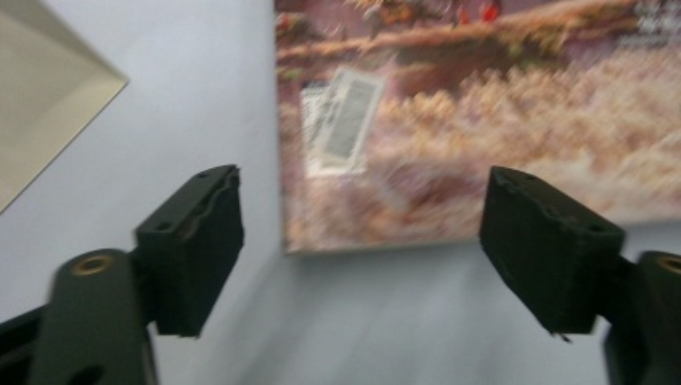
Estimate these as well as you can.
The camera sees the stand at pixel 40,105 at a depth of 15 centimetres.
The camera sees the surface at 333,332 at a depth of 12 centimetres.
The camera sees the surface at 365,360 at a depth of 12 centimetres.
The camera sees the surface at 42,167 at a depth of 14 centimetres.
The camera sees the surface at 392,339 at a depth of 12 centimetres.
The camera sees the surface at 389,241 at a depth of 13 centimetres.
